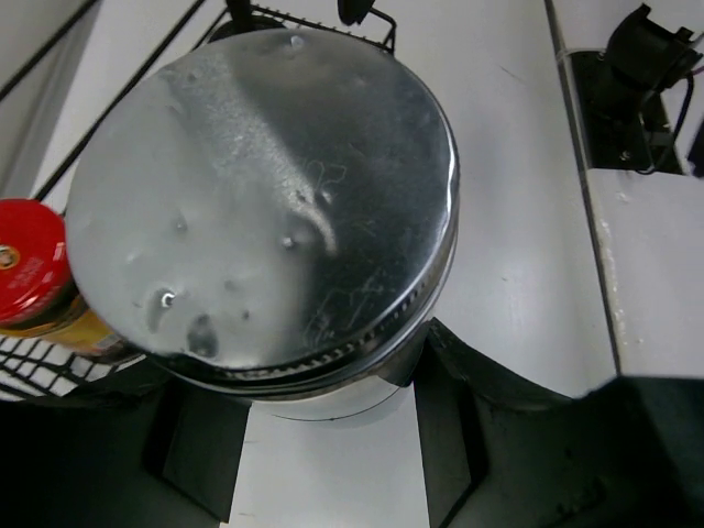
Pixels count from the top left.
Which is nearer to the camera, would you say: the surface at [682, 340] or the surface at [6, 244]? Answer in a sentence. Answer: Of the surface at [682, 340] and the surface at [6, 244], the lower depth value goes to the surface at [6, 244].
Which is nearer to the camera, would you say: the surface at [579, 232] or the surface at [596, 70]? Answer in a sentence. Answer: Of the surface at [579, 232] and the surface at [596, 70], the lower depth value goes to the surface at [579, 232].
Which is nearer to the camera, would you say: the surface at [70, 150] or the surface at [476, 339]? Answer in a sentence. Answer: Of the surface at [70, 150] and the surface at [476, 339], the lower depth value goes to the surface at [476, 339].
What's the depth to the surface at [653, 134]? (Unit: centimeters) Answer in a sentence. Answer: From where the picture was taken, the surface at [653, 134] is about 56.0 centimeters away.
